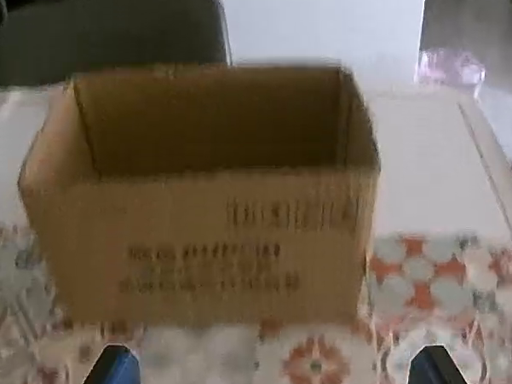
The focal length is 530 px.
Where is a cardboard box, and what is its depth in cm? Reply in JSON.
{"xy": [188, 197], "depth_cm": 31.1}
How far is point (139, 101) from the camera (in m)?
0.425
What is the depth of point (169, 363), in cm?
38.4
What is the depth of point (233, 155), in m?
0.466
